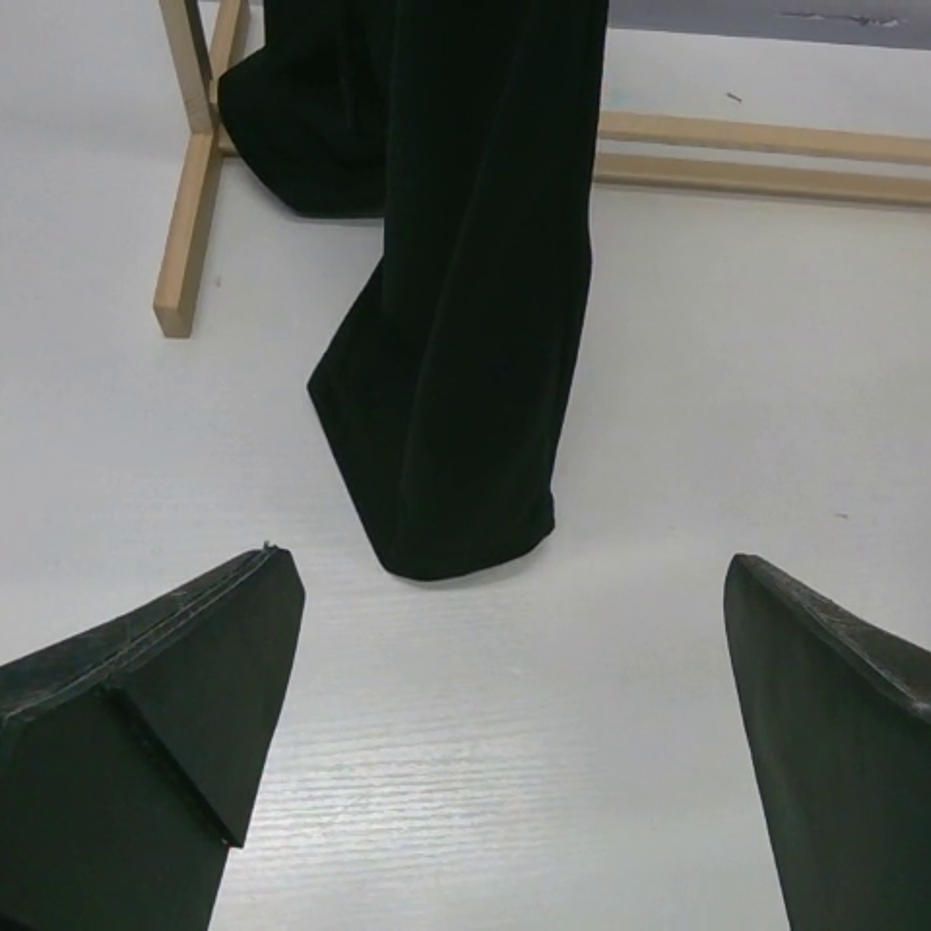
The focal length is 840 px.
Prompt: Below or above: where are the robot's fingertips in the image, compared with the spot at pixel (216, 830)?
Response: above

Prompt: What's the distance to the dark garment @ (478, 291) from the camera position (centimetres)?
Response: 25.6

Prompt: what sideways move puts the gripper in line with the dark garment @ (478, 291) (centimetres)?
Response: left by 1.4

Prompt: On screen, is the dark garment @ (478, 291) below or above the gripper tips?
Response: above

